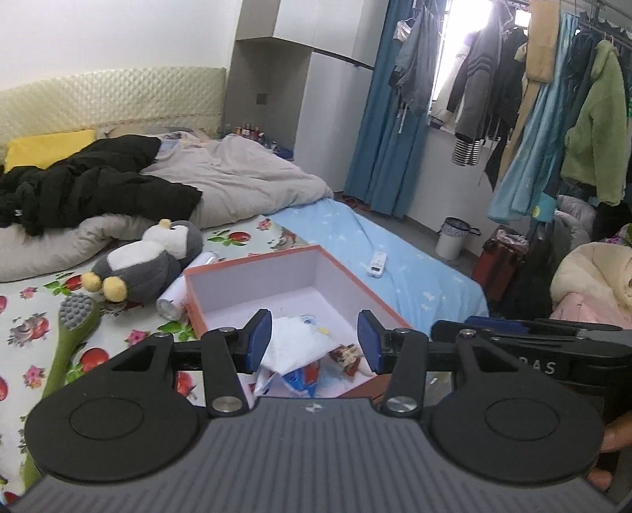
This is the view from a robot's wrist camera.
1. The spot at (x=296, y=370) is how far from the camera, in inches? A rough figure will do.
Close to 16 inches.
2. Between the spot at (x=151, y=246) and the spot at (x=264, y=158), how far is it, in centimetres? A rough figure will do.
Somewhere around 89 centimetres.
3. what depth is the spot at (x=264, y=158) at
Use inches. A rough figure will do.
Maybe 54 inches.
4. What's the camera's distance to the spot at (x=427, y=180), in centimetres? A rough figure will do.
Somewhere near 242 centimetres.
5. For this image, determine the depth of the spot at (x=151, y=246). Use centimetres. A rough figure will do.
Estimated at 59 centimetres.
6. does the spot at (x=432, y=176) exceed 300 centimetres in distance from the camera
no
